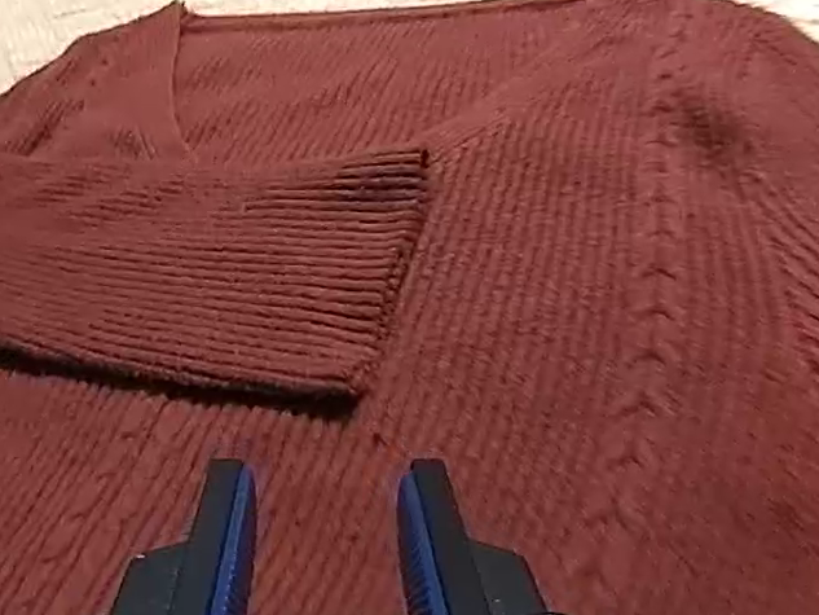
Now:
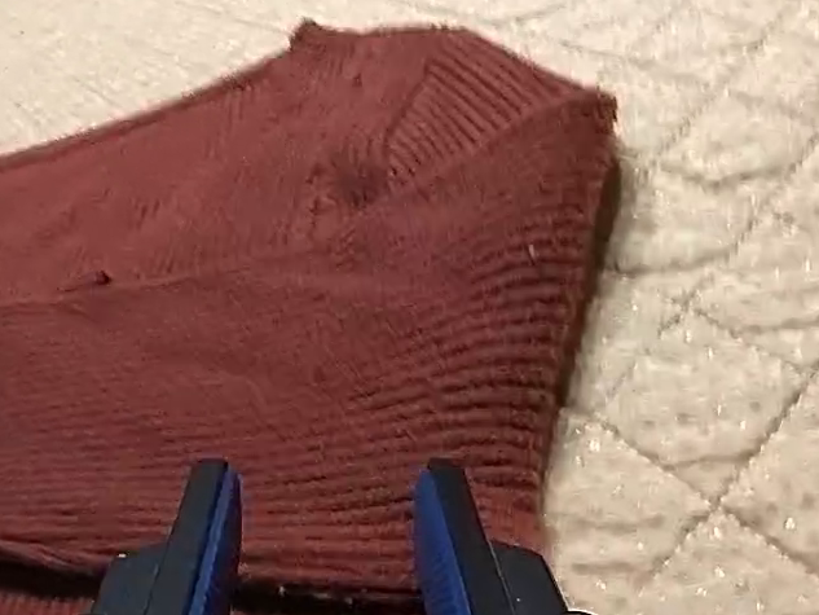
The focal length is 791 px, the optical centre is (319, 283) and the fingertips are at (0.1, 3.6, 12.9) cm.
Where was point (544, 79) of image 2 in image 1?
out of view
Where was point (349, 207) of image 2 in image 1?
[699, 149]
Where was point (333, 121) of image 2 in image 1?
[672, 65]
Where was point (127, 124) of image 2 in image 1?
[404, 14]
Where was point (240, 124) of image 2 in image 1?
[553, 43]
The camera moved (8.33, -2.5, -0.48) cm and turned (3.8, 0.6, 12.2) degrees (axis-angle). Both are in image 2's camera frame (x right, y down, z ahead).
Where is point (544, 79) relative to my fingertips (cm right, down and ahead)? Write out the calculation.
Same point in image 1: out of view, so can't triangulate
Depth by eye: about 19.6 cm
Right of the camera: about 5.9 cm
Down from the camera: about -5.3 cm
Offset = (right, down, depth) - fingertips = (5.9, -5.3, 19.6) - (0.1, 3.6, 12.9) = (5.8, -8.9, 6.7) cm
Between the fingers? no
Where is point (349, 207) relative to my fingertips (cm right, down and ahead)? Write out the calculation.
Same point in image 1: (699, 149)
Lens distortion: too large to triangulate
Depth by eye: about 20.1 cm
Right of the camera = (x - centre x) * depth / focal length = (349 - 319) * 20.1 / 791 = 0.8 cm
Down from the camera = (y - centre y) * depth / focal length = (207 - 283) * 20.1 / 791 = -1.9 cm
Offset = (right, down, depth) - fingertips = (0.8, -1.9, 20.1) - (0.1, 3.6, 12.9) = (0.7, -5.5, 7.2) cm
Between the fingers? no
